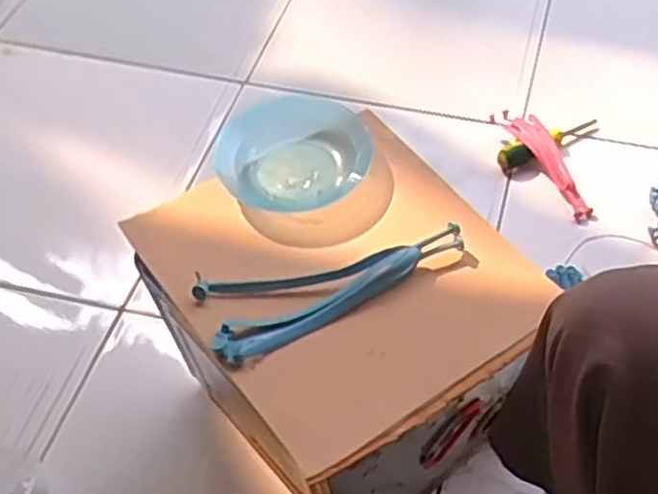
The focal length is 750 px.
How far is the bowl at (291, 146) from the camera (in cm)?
63.3
